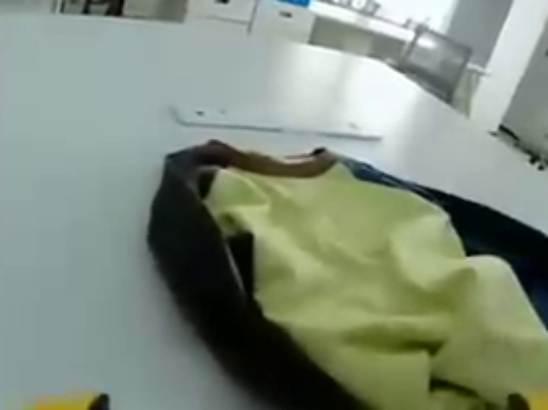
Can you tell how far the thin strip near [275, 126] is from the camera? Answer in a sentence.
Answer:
The camera depth at the thin strip near [275, 126] is 51.9 cm.
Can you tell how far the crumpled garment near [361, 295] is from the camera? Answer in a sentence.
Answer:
The camera depth at the crumpled garment near [361, 295] is 25.9 cm.
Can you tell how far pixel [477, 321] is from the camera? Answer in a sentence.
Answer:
The camera depth at pixel [477, 321] is 21.2 cm.
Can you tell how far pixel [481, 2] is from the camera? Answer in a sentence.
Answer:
The camera depth at pixel [481, 2] is 364.4 cm.
